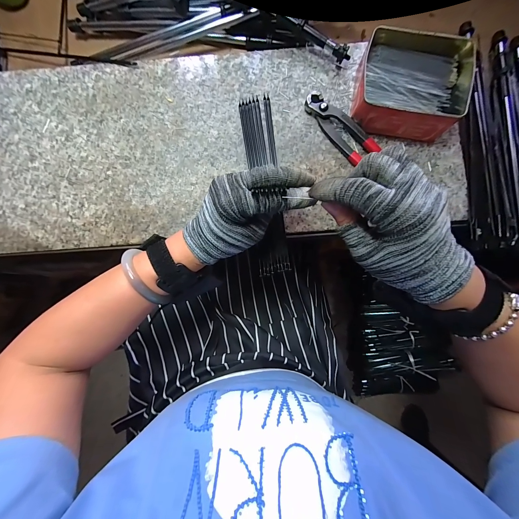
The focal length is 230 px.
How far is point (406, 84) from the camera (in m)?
0.267
